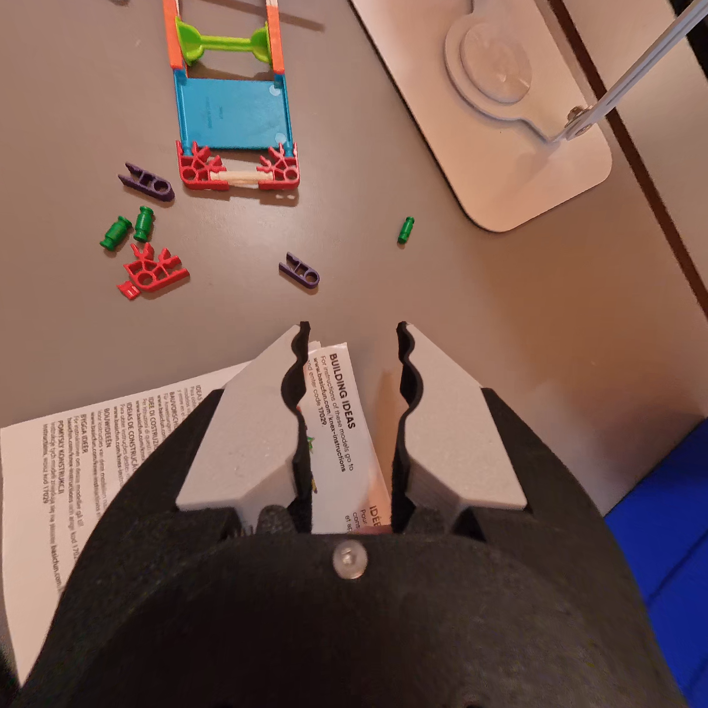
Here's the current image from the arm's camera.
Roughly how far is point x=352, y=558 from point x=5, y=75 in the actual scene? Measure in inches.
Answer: 10.3 in
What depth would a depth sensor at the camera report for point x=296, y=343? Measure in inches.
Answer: 4.5 in
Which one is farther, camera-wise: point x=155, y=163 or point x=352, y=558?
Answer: point x=155, y=163
